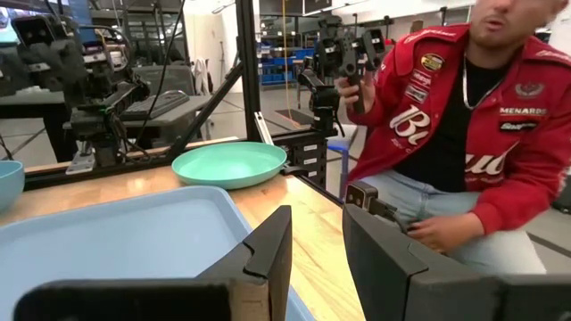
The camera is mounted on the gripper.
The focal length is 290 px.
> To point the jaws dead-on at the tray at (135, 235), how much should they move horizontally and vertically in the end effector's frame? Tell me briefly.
It's 24cm to the left and 19cm down.
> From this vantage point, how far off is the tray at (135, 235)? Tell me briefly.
Somewhere near 43cm.
